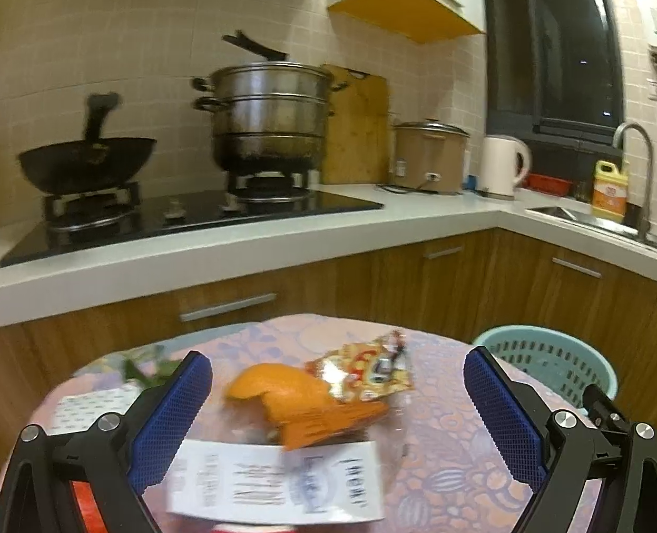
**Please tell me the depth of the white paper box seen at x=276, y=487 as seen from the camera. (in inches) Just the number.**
6.3

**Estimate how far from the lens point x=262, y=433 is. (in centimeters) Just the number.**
24.5

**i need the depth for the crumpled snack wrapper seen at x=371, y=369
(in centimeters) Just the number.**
30.6

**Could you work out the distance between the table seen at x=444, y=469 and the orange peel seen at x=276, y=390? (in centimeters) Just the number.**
15.6

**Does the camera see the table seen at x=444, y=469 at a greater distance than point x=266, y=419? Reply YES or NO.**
NO

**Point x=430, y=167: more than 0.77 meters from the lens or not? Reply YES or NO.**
YES

